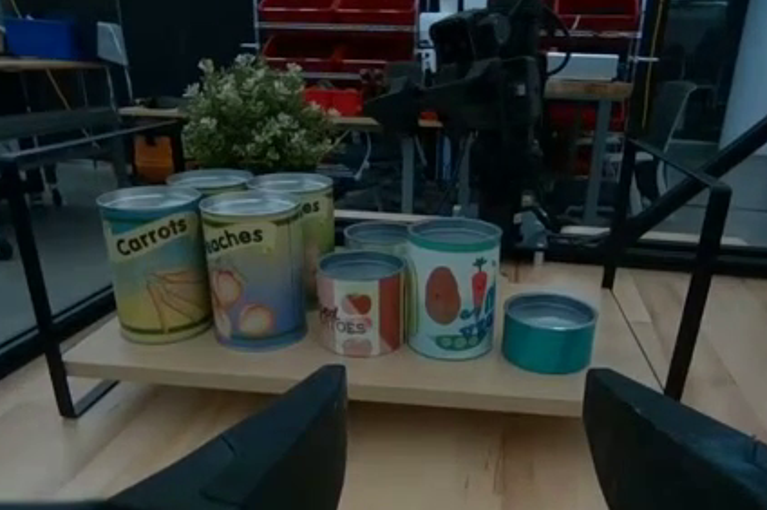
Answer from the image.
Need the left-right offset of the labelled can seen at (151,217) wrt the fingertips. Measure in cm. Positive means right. -19.0
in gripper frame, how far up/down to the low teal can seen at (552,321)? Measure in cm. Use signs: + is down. 9.5
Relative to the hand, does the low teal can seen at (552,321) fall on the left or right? right
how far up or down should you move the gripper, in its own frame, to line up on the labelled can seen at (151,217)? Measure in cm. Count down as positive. 2.5
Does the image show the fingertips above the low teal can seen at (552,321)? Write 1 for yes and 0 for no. 0
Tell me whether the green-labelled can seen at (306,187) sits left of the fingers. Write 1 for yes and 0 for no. 1
